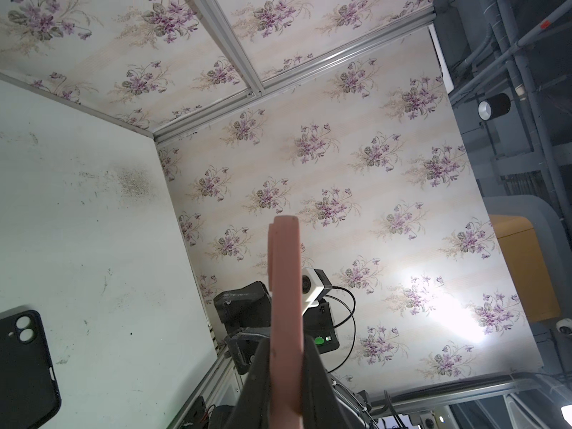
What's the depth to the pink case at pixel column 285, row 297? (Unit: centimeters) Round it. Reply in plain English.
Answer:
About 9 cm from the camera.
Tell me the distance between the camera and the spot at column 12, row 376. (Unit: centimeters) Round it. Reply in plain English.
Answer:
Its depth is about 33 cm.
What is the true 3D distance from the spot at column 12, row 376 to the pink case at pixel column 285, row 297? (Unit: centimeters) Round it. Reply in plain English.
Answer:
approx 48 cm
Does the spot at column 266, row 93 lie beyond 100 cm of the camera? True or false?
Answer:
false
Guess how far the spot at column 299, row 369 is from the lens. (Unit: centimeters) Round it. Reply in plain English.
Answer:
Close to 8 cm.
